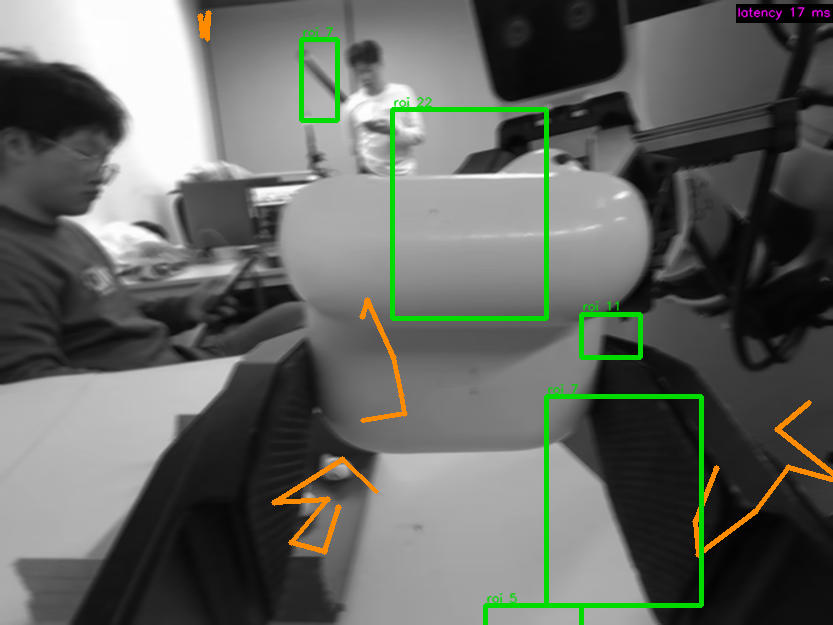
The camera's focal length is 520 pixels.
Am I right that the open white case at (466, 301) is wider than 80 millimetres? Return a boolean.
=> false
